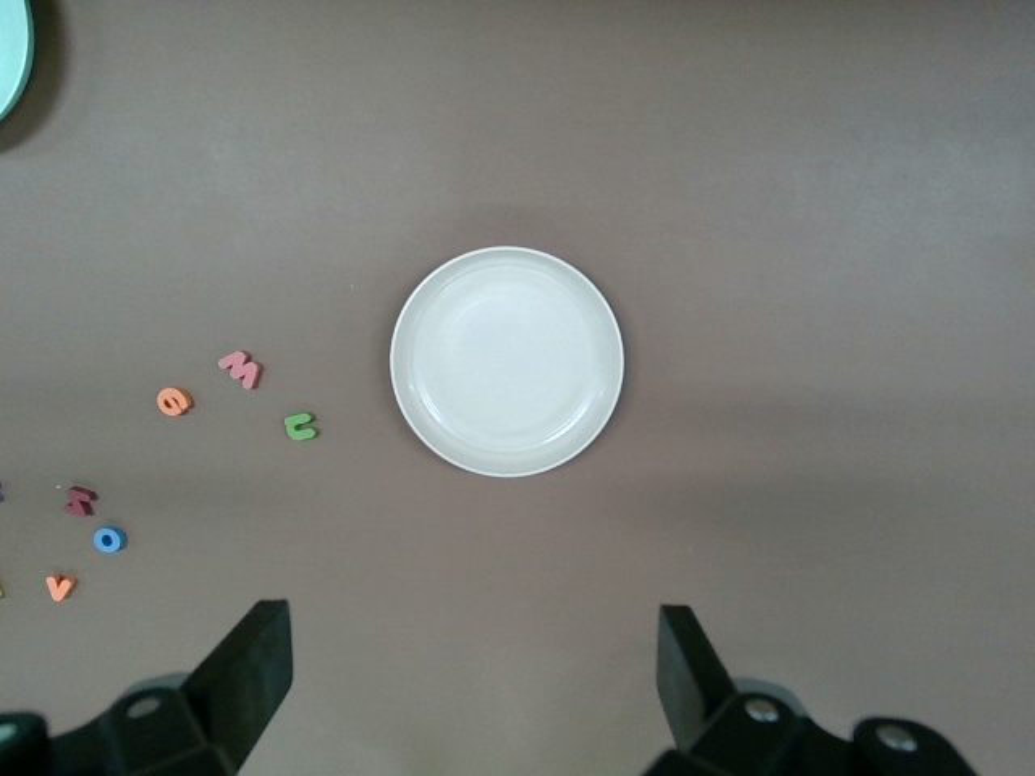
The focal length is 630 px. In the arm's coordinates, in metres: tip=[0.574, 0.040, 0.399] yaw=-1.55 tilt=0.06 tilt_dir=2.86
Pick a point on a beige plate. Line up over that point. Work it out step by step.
Beige plate: at (508, 362)
Where the gripper would land: (512, 381)
Error right in the picture ~ -0.003 m
Error up in the picture ~ 0.017 m
Picture right, in the arm's axes = (cos(yaw), sin(yaw)) = (cos(-1.55), sin(-1.55)) = (0.021, -1.000)
Picture up, in the arm's axes = (-sin(yaw), cos(yaw)) = (1.000, 0.021)
Move = error right * picture right + error up * picture up = -0.003 * (0.021, -1.000) + 0.017 * (1.000, 0.021) = (0.017, 0.003) m
Target = tip + move = (0.574, 0.040) + (0.017, 0.003) = (0.591, 0.043) m
Distance to move = sqrt(0.017**2 + 0.003**2) = 0.017 m
Lined up before the move (within 0.02 m)? 0.017 < 0.02, so yes
